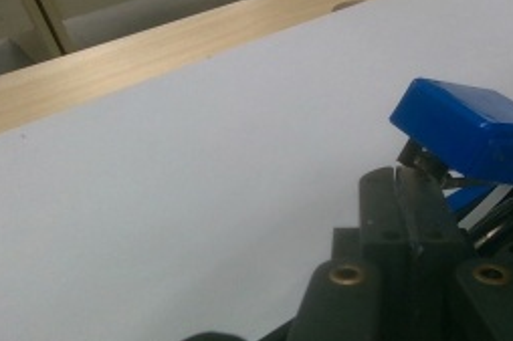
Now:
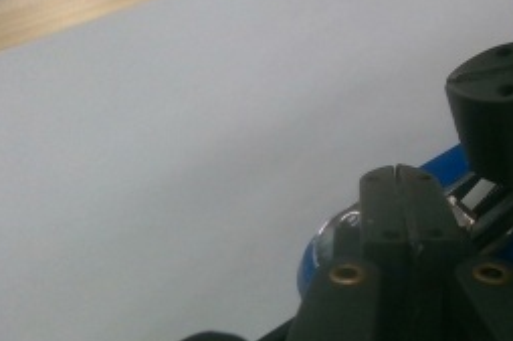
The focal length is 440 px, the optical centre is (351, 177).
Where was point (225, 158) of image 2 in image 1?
[243, 211]
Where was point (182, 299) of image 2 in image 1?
[209, 331]
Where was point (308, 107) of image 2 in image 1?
[313, 167]
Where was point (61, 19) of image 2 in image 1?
[99, 80]
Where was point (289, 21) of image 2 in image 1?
[299, 89]
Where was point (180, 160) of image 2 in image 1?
[206, 212]
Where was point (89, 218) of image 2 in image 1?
[131, 262]
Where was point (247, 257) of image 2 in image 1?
[262, 296]
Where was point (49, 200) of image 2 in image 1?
[97, 246]
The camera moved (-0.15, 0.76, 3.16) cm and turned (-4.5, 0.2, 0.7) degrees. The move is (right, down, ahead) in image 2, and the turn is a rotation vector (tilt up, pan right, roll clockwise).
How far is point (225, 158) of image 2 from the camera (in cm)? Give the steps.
In image 1: (243, 211)
Lens distortion: small
Without the rotation = (243, 211) rotated by (4.5, -0.2, -0.7) degrees = (242, 178)
Parallax in y = 178 - 158 = 20 px
Pixels from centre = 178 - 177 = 1 px
Depth = (focal length * move down - pixels from centre * move ahead) / parallax = (440 * 0.76 - 1 * 3.16) / 20 = (334.4 - 3.16) / 20 = 331.24 / 20 = 16.6 cm
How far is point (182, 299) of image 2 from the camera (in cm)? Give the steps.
In image 1: (209, 331)
Lens distortion: small
Without the rotation = (209, 331) rotated by (4.5, -0.2, -0.7) degrees = (212, 295)
Parallax in x = 212 - 182 = 30 px
Pixels from centre = 212 - 351 = -139 px
Depth = (focal length * move right - pixels from centre * move ahead) / parallax = (440 * (-0.15) - (-139) * 3.16) / 30 = (-66 - (-439.24)) / 30 = 373.24 / 30 = 12.4 cm
